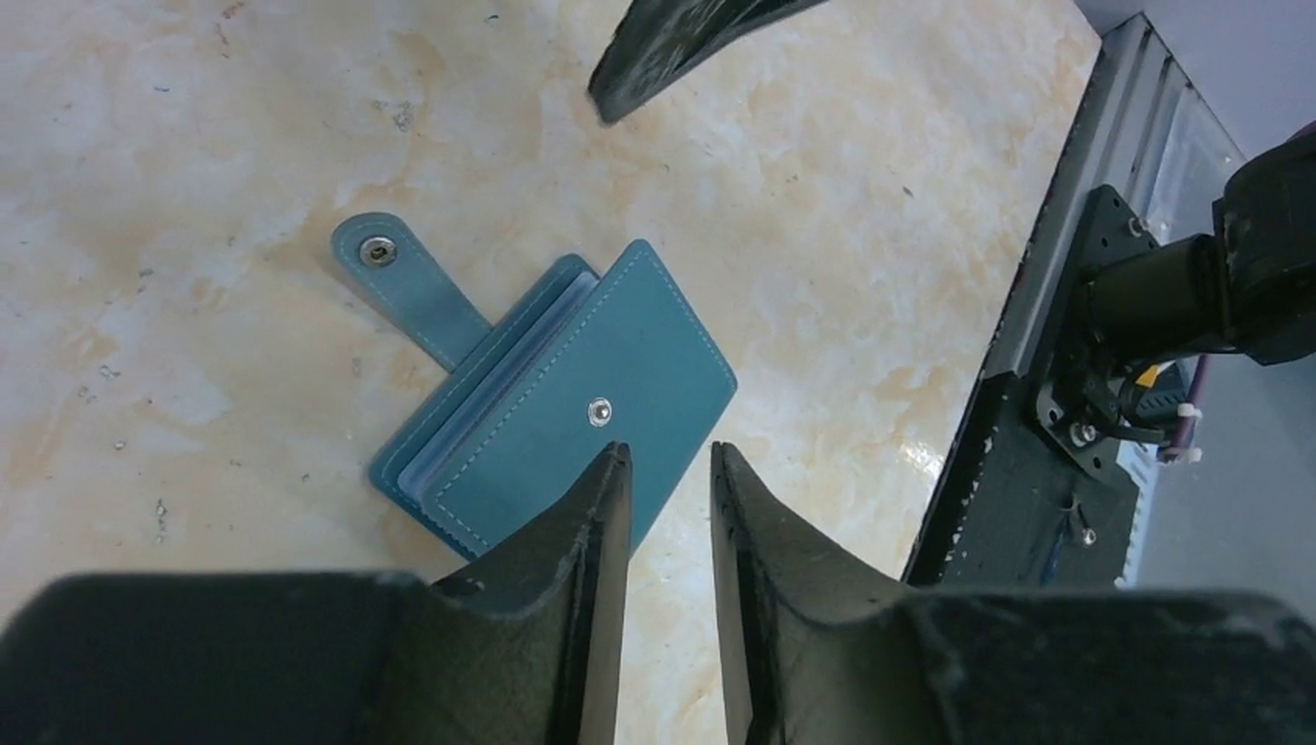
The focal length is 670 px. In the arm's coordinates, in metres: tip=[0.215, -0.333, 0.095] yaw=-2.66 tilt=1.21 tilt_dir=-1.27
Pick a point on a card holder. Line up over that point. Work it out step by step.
Card holder: at (561, 390)
Spot straight below the gripper: (558, 497)
Gap right in the picture ≈ -0.013 m
Gap up in the picture ≈ 0.026 m
Picture right, in the arm's axes = (cos(yaw), sin(yaw)) = (cos(-2.66), sin(-2.66)) = (-0.886, -0.463)
Picture up, in the arm's axes = (-sin(yaw), cos(yaw)) = (0.463, -0.886)
Move = gap right * picture right + gap up * picture up = -0.013 * (-0.886, -0.463) + 0.026 * (0.463, -0.886) = (0.024, -0.017) m
Goal = tip + move = (0.215, -0.333) + (0.024, -0.017) = (0.239, -0.350) m
Length of the move = sqrt(0.024^2 + (-0.017)^2) = 0.029 m
Lined up already (within 0.02 m)? 0.029 >= 0.02, so no
